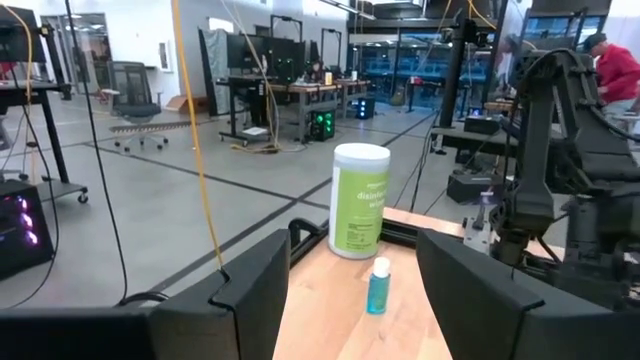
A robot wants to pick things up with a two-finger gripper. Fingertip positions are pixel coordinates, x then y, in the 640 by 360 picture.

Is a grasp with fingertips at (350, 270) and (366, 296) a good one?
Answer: No

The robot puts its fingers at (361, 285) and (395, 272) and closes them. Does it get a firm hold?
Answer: Yes

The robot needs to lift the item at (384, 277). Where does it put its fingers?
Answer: [[371, 267], [390, 291]]

